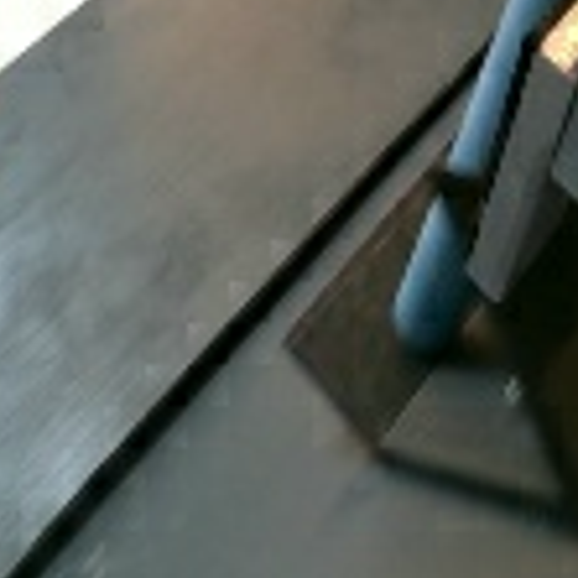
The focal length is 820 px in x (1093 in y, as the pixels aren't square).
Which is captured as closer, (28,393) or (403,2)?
(28,393)

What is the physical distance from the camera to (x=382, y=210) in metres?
0.408

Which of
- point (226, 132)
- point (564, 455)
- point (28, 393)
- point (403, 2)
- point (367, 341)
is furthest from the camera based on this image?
point (403, 2)

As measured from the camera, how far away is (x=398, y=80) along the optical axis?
0.461 meters

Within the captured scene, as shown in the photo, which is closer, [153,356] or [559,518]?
[559,518]

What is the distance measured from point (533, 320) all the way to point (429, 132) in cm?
28.0

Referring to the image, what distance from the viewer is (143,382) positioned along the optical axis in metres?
0.377

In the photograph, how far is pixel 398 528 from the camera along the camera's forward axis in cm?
23.3

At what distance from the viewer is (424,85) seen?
18.06 inches

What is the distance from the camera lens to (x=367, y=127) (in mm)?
446

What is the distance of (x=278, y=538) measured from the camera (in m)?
0.264

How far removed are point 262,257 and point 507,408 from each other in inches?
7.78

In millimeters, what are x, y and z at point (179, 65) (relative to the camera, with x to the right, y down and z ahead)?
(-64, -98, 468)

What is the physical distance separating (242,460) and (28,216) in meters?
0.177

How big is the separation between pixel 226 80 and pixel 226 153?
42mm

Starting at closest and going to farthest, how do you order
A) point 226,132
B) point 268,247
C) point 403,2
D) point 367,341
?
point 367,341, point 268,247, point 226,132, point 403,2

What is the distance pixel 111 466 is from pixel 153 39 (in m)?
0.204

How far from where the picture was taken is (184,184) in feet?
1.404

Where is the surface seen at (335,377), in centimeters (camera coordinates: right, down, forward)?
(1.4, 2.0, 26.0)

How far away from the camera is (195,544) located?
0.957 feet

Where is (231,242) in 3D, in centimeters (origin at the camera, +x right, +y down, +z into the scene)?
(-2.9, -1.8, 41.2)

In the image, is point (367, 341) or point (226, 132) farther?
point (226, 132)

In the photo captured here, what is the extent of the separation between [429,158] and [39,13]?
308 mm
